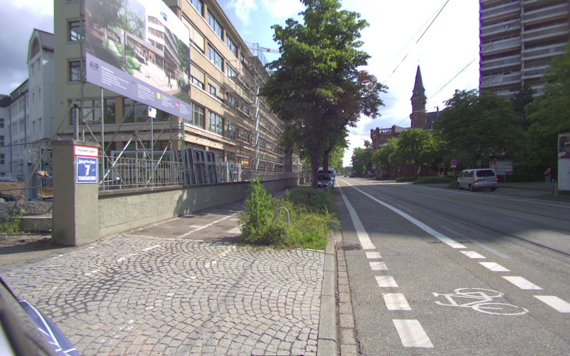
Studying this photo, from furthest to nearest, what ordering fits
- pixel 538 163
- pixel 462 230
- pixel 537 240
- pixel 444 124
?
pixel 538 163, pixel 444 124, pixel 462 230, pixel 537 240

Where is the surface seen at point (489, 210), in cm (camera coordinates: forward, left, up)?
(1109, -782, -121)

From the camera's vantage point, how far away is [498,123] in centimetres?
3010

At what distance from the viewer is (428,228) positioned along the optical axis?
296 inches

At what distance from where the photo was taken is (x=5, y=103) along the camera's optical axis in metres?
68.5

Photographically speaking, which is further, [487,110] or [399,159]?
[399,159]

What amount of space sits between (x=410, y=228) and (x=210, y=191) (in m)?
7.50

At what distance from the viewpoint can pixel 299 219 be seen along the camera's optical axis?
7.96 m

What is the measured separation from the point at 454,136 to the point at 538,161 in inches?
496

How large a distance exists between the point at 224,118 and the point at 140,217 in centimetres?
3227

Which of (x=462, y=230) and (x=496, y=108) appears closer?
(x=462, y=230)

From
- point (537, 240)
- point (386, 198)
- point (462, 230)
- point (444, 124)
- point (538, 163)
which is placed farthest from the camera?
point (538, 163)

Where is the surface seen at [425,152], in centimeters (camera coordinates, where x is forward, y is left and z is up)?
(5732, -2803, 469)

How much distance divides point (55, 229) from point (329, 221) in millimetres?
6445

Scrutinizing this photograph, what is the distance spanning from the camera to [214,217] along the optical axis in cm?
924

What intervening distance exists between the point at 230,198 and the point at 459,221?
9.42 metres

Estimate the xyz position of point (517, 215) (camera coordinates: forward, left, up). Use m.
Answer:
(9.52, -7.62, -1.21)

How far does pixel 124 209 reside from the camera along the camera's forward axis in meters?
6.96

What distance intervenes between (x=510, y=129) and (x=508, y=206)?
2271 centimetres

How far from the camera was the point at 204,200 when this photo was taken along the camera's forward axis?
11.3 meters

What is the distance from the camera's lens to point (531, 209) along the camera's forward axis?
11.6m

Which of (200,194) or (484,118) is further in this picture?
(484,118)

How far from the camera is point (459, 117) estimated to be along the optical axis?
3254cm
